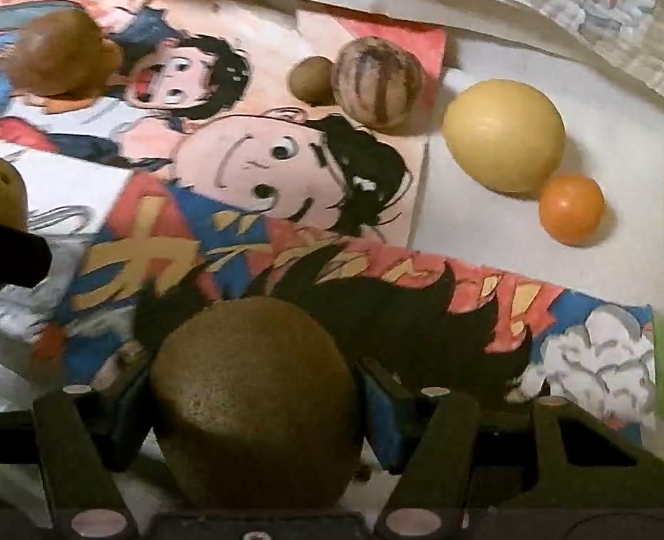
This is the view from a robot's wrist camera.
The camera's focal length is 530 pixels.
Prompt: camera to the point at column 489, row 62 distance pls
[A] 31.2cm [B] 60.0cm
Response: A

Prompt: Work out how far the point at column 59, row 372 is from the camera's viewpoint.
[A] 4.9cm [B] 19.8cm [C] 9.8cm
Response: B

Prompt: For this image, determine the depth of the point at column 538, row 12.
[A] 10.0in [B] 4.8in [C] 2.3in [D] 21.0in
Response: A

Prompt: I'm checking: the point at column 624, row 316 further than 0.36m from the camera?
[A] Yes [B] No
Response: B

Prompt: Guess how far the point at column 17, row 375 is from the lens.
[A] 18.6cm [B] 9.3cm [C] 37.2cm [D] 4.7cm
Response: A

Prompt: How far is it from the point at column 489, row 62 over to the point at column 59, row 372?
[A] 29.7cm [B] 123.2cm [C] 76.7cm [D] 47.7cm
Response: A

